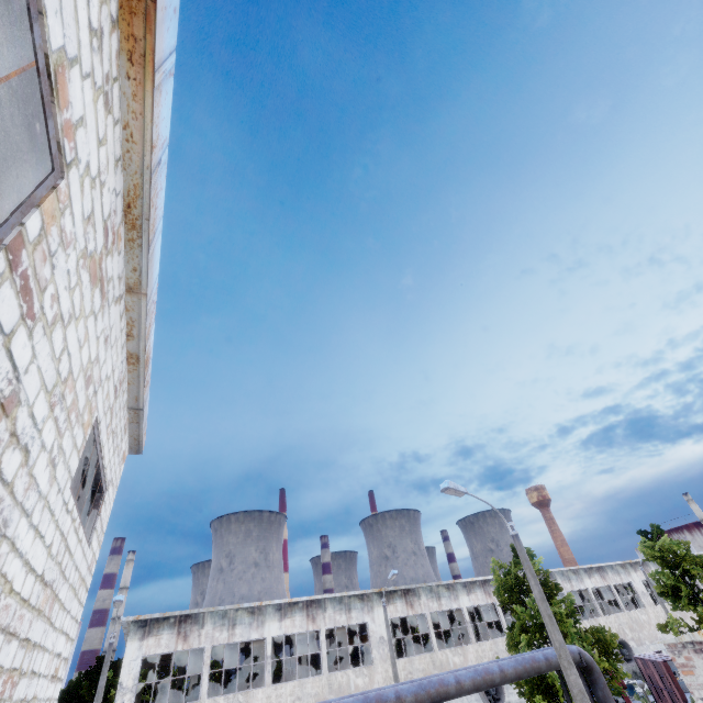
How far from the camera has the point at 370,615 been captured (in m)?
28.7

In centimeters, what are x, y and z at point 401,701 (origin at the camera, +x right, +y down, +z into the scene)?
(144, 1010, 1015)

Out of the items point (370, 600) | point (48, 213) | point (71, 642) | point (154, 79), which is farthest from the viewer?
point (370, 600)

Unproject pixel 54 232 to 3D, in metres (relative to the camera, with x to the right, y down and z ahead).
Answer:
(-2.29, -0.92, 2.71)

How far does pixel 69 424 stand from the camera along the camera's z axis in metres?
3.92

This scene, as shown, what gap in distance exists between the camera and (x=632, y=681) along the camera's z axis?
102 feet

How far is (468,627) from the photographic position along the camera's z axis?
31312mm

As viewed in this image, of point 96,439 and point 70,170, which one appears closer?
point 70,170

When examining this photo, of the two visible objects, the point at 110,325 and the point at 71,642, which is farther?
the point at 71,642

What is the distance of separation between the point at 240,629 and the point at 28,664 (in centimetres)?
2660

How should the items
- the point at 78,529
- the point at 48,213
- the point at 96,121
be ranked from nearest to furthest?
the point at 48,213
the point at 96,121
the point at 78,529

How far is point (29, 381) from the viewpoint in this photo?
275cm

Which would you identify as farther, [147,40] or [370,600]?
[370,600]

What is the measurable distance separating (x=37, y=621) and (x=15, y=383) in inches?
138

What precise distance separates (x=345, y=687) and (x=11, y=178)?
33982 millimetres

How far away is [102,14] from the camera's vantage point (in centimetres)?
285

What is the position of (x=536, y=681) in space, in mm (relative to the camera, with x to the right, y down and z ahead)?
(7429, 13250, 14109)

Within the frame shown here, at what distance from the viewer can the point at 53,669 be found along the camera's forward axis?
5.25 m

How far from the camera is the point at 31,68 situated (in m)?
2.17

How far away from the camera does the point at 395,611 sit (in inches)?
1170

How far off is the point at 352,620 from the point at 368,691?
2018 cm

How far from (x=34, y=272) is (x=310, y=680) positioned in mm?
32303

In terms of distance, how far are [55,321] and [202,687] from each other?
29.7 m
